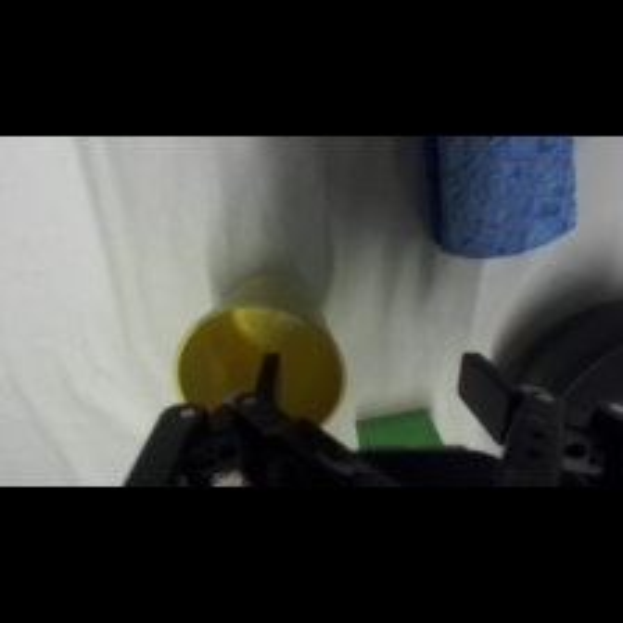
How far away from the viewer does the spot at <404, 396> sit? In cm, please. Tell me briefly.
From where the picture was taken, the spot at <404, 396> is about 24.9 centimeters away.
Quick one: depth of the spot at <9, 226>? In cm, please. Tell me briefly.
The spot at <9, 226> appears at a camera distance of 20.4 centimeters.
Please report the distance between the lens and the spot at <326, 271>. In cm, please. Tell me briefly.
The spot at <326, 271> is at a depth of 21.3 centimeters.
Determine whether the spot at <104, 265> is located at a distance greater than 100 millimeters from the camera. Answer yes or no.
yes
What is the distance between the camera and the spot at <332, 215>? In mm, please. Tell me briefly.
The estimated depth of the spot at <332, 215> from the camera is 200 millimeters.
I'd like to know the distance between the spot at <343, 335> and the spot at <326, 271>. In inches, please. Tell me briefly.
The estimated distance from the spot at <326, 271> to the spot at <343, 335> is 1.8 inches.
